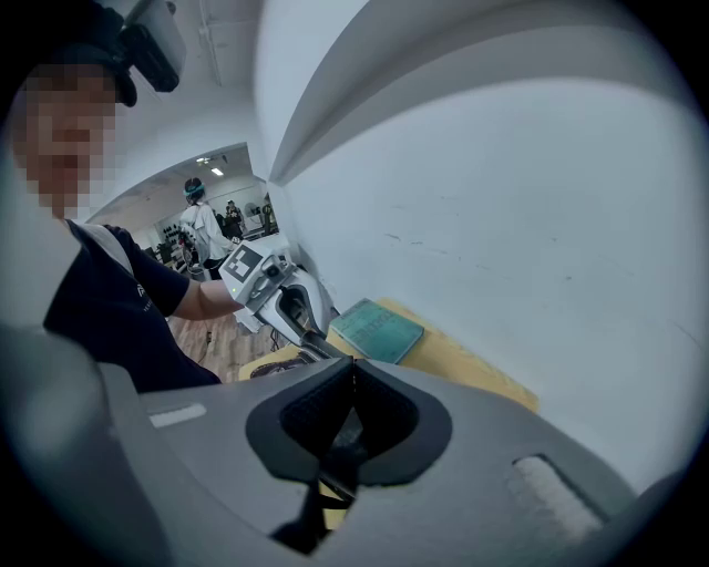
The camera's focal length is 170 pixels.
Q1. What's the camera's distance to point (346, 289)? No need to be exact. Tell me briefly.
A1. The depth of point (346, 289) is 1125 mm.

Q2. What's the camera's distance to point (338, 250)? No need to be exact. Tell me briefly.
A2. The depth of point (338, 250) is 978 mm.

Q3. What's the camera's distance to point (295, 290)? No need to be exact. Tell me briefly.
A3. The depth of point (295, 290) is 239 mm.

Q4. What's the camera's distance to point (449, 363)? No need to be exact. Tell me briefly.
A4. The depth of point (449, 363) is 375 mm.

